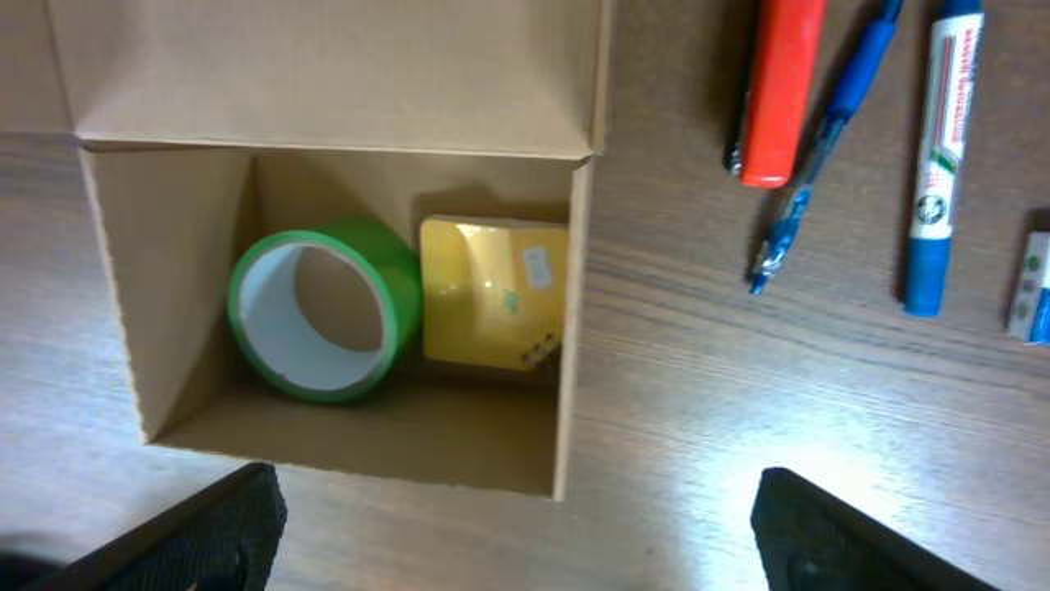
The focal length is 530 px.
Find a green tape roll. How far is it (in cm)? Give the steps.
Location: (322, 371)
Endpoints: (233, 331), (420, 297)
Size in pixels = sqrt((420 - 233)^2 + (331 - 297)^2) = 190 px
Physical size ≈ 9.7 cm
Depth = focal length * physical size / size in pixels = 530 * 9.7 / 190 = 27.1 cm
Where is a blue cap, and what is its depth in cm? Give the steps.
Location: (927, 251)
Endpoints: (923, 316), (930, 239)
Size in pixels = sqrt((930 - 923)^2 + (316 - 239)^2) = 77 px
Physical size ≈ 3.8 cm
Depth = focal length * physical size / size in pixels = 530 * 3.8 / 77 = 26.2 cm
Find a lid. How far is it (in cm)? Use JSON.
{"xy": [369, 74], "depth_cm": 17.6}
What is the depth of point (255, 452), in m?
0.24
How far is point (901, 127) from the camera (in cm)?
24.5
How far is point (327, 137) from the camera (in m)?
0.18
